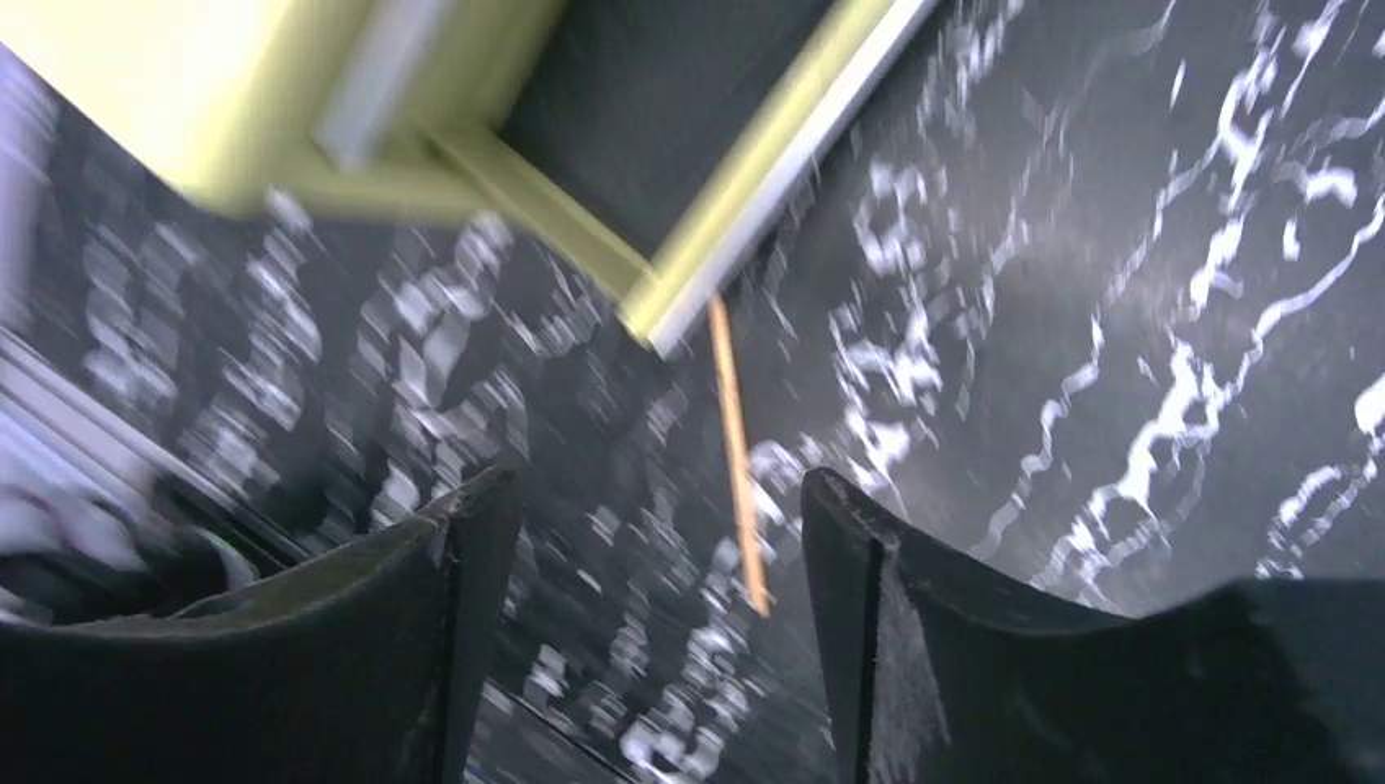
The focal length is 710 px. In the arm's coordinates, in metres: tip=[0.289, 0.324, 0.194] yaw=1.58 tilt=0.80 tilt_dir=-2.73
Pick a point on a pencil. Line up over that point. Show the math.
Pencil: at (735, 449)
Going straight down, the gripper lands at: (823, 380)
Gap right in the image ≈ -0.041 m
Gap up in the image ≈ -0.035 m
Image right, in the arm's axes = (cos(yaw), sin(yaw)) = (cos(1.58), sin(1.58)) = (-0.009, 1.000)
Image up, in the arm's axes = (-sin(yaw), cos(yaw)) = (-1.000, -0.009)
Move = gap right × image right + gap up × image up = -0.041 × (-0.009, 1.000) + (-0.035) × (-1.000, -0.009) = (0.035, -0.041) m
New position = tip + move = (0.289, 0.324) + (0.035, -0.041) = (0.324, 0.283) m
Distance to move = √(0.035² + (-0.041)²) = 0.054 m
Lined up already (within 0.02 m)? 0.054 ≥ 0.02, so no
